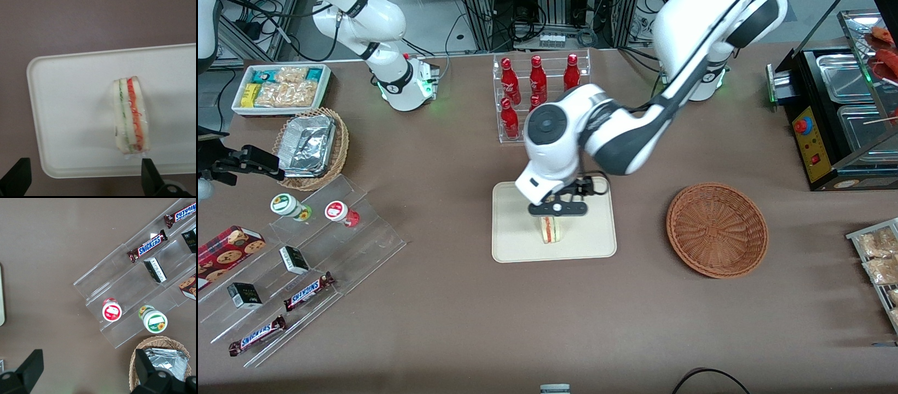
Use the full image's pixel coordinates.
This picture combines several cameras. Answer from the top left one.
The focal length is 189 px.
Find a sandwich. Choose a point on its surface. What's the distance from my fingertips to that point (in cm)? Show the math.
Where the fingertips would meet: pixel (87, 160), depth ≈ 16.3 cm
Sandwich: pixel (129, 115), depth ≈ 32.2 cm
Forward = object depth - fingertip depth = 32.2 - 16.3 = 15.9 cm
Right of the fingertips ≈ 6.0 cm
Down from the fingertips ≈ -2.7 cm
Straight-line distance = √(forward² + right² + down²) = √(15.9² + 6.0² + (-2.7)²) = 17.2 cm
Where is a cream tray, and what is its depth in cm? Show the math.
Position in the image: (71, 103)
Opposite edges: (124, 49), (135, 175)
Apparent span = √((135 - 124)² + (175 - 49)²) = 126 px
True span ≈ 26.9 cm
Distance from the camera = focal length · true span / apparent span = 189 · 26.9 / 126 = 40.3 cm
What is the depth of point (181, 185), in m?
0.411
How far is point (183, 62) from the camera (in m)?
0.359
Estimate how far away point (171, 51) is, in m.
0.356
